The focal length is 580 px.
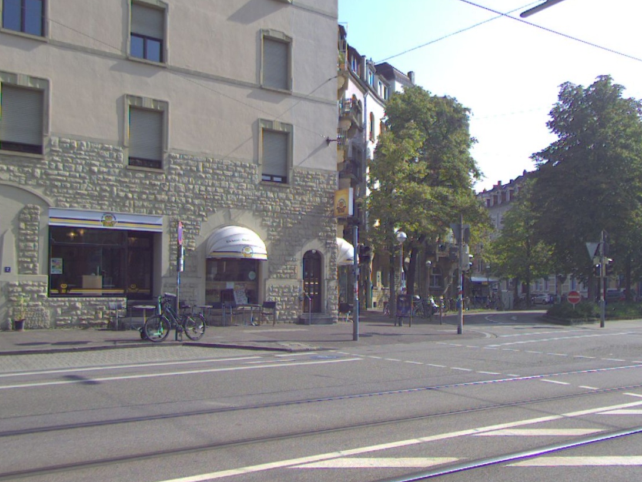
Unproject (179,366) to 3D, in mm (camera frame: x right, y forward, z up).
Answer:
(-2722, 10825, -2304)

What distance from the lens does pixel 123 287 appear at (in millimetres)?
19457

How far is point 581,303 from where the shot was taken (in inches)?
1183

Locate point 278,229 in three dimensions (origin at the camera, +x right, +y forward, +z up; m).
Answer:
(-1.65, 22.04, 0.40)

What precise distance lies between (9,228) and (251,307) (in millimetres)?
8384

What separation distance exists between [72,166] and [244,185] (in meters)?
6.03

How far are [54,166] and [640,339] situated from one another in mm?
18059

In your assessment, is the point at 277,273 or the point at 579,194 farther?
the point at 579,194

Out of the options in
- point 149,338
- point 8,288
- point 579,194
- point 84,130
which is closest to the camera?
point 149,338

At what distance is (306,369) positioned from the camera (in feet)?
33.7

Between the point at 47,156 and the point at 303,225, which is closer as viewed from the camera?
the point at 47,156

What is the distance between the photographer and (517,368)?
10439mm

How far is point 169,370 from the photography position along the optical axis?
10.4 m

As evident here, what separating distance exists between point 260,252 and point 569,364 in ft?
38.5

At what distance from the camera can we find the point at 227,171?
68.7ft

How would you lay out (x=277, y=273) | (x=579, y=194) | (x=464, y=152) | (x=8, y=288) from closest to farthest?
(x=8, y=288), (x=277, y=273), (x=579, y=194), (x=464, y=152)

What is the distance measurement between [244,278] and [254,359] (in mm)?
9517

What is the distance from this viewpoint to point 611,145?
1265 inches

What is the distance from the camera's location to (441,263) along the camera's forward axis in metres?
53.1

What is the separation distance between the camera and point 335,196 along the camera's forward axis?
23.1 meters

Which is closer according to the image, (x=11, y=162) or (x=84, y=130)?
(x=11, y=162)

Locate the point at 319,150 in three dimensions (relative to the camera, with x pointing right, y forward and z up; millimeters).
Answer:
(-101, 23340, 3438)

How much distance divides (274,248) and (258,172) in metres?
2.85
